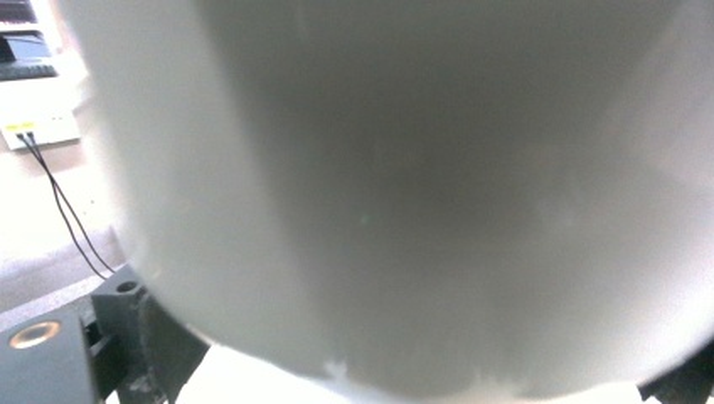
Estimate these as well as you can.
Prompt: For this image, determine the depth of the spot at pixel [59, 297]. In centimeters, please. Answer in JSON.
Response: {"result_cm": 132.0}

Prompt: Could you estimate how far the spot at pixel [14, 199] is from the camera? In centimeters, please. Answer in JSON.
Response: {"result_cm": 109.7}

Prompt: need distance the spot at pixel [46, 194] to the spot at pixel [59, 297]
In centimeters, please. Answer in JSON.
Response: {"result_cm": 41.6}

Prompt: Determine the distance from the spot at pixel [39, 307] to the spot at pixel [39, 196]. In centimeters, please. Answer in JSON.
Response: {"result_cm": 42.5}

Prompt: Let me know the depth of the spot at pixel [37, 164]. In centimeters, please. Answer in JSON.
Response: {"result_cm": 110.6}

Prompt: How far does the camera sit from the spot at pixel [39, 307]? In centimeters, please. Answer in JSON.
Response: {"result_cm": 127.2}

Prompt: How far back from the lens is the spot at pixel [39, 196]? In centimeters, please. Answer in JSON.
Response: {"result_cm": 114.1}

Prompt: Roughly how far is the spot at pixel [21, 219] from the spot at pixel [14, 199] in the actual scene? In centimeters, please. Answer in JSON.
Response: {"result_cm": 7.2}

